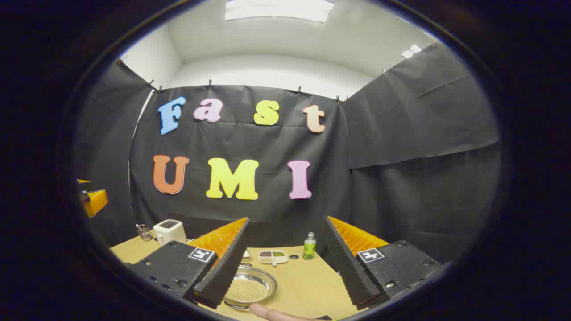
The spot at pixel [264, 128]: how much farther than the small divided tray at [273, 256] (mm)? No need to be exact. 468
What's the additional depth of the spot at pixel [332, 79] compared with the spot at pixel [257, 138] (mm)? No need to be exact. 1061
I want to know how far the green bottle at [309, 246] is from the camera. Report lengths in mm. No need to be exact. 604
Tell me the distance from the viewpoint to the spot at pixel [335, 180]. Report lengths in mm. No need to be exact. 1067
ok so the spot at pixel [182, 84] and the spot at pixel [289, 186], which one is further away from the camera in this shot spot at pixel [182, 84]
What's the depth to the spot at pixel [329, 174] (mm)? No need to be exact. 1085
